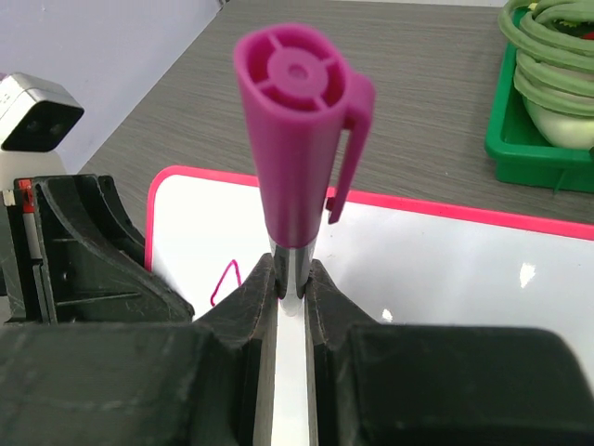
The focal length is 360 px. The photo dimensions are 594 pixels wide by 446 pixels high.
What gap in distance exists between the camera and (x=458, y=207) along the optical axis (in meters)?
0.157

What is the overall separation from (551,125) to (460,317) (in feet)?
0.785

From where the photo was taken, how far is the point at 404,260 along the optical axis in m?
0.170

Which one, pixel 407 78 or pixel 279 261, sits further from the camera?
pixel 407 78

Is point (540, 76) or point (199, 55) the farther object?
point (199, 55)

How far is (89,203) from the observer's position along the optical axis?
24.9cm

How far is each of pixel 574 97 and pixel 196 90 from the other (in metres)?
0.502

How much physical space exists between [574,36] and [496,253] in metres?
0.285

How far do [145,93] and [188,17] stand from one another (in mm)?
175

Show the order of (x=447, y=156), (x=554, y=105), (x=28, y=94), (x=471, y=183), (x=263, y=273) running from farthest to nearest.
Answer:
(x=447, y=156) > (x=471, y=183) > (x=554, y=105) > (x=28, y=94) > (x=263, y=273)

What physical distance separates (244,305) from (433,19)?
53.7 cm

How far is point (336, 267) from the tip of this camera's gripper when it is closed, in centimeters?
4.3

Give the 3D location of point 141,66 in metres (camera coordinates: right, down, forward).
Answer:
(-0.285, -0.283, 0.655)

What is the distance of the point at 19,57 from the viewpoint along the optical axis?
514 millimetres

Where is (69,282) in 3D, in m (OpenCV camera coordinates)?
(-0.143, 0.037, 0.224)

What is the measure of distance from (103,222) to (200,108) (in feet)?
1.164

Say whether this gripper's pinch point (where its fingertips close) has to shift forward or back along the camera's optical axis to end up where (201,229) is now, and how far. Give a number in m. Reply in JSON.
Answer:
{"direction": "forward", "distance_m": 0.074}

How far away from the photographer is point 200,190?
0.221m

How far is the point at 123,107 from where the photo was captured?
0.650 m

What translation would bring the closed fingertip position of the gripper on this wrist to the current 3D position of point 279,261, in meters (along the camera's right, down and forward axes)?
(-0.002, -0.008, -0.055)

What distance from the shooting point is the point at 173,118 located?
569mm

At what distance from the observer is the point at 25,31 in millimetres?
510

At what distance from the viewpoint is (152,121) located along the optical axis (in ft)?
1.917

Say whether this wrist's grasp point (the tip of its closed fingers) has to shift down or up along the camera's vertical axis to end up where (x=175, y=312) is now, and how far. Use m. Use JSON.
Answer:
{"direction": "down", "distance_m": 0.039}

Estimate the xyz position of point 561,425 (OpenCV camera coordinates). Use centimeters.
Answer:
(2.2, 1.7, 3.0)

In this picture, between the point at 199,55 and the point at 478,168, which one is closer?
the point at 478,168

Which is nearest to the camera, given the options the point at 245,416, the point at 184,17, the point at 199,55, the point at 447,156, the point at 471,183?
the point at 245,416
